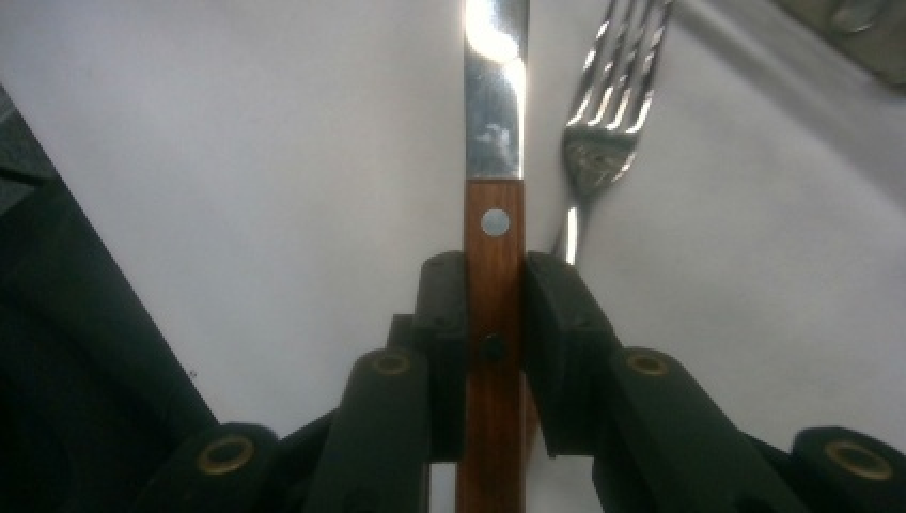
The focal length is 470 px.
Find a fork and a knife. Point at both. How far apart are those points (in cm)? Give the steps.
Fork: pixel (612, 103), depth ≈ 15.9 cm
Knife: pixel (494, 283), depth ≈ 8.7 cm
Difference across the image ≈ 7.4 cm
Depth difference = 15.9 − 8.7 = 7.2 cm
Straight-line distance = √(difference across the image² + depth difference²) = √(7.4² + 7.2²) = 10.3 cm
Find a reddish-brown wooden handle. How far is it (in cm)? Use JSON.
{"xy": [492, 464], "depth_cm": 8.4}
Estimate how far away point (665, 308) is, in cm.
14.7
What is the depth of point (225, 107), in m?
0.185
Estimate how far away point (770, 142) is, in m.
0.149
